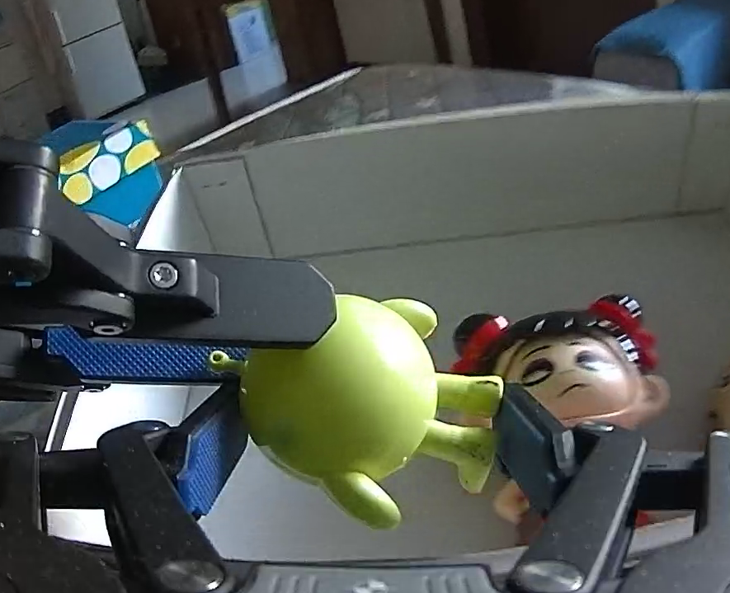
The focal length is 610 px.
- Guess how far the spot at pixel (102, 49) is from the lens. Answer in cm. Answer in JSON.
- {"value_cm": 363.7}
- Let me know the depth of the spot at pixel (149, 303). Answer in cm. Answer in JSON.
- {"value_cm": 11.5}
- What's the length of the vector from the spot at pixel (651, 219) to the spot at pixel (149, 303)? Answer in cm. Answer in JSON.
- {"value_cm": 25.2}
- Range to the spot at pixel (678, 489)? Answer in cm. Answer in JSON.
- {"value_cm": 8.0}
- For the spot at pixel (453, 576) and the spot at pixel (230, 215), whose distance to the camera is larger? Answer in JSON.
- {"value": "spot at pixel (230, 215)"}
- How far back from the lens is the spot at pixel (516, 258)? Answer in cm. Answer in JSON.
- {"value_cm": 28.8}
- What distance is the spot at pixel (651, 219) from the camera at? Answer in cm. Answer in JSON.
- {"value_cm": 28.2}
